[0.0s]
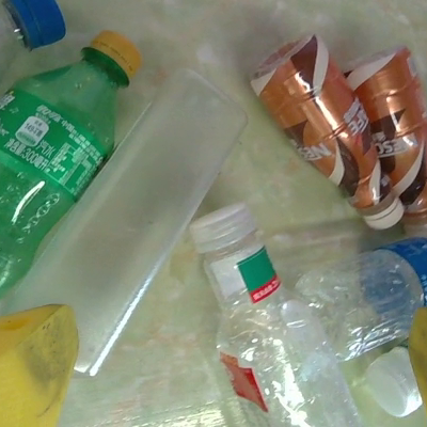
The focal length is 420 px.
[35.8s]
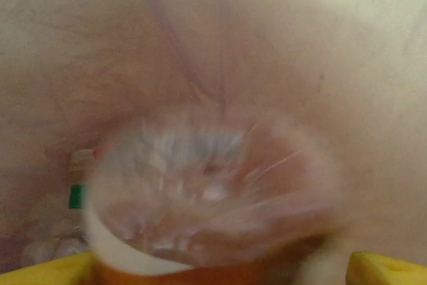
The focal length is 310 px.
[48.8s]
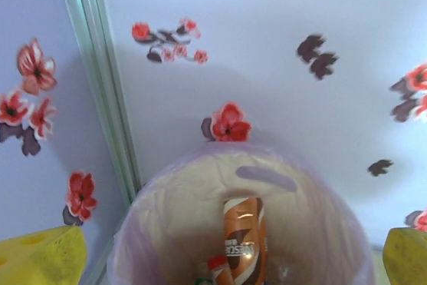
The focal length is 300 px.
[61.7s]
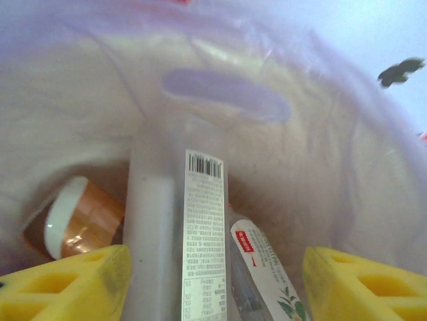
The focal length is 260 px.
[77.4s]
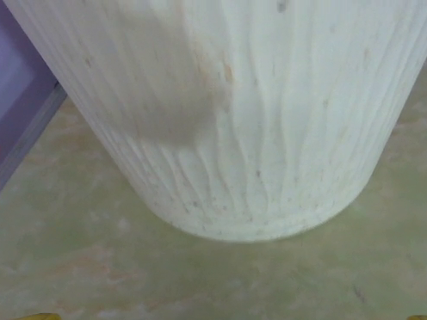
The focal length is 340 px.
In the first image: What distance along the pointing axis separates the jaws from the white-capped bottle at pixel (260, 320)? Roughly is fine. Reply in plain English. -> Roughly 11 cm ahead of the tips.
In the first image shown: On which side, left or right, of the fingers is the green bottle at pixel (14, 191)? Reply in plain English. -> Easy: left.
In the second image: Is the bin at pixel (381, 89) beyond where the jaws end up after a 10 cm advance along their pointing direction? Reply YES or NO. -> NO
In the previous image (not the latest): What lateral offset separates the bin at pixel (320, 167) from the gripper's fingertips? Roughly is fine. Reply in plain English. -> Should be 7 cm to the right.
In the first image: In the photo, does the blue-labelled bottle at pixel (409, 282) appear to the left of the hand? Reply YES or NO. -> NO
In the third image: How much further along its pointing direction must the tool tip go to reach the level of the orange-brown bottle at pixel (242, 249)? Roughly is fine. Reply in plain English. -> Something like 20 cm.
